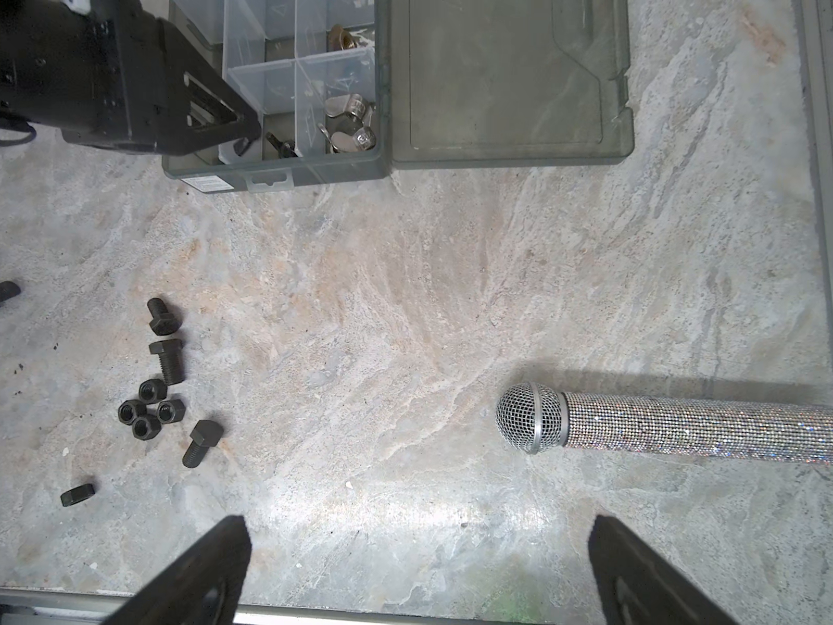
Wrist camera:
What is the smoky-grey organizer box near (491, 81)'s position relative to the fingertips, in the tool frame? Round it. Tell me briefly.
Answer:
Go 3 in right, 5 in up and 13 in forward.
Which is closer to the gripper's jaws: the bolt near (206, 433), or the black screw near (165, 324)? Tell me briefly.
Answer:
I'd say the bolt.
